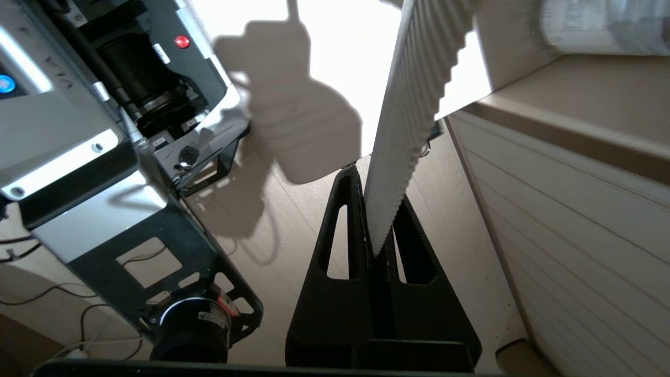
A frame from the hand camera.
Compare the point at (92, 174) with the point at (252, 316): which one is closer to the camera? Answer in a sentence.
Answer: The point at (92, 174) is nearer.
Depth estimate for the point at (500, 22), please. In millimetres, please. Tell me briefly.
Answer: Roughly 283 mm from the viewpoint.
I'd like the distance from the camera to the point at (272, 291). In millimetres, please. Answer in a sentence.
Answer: That's 1222 mm.
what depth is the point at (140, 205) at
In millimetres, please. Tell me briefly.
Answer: Somewhere near 375 mm.
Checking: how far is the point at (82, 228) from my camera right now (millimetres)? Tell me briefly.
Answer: Approximately 367 mm.
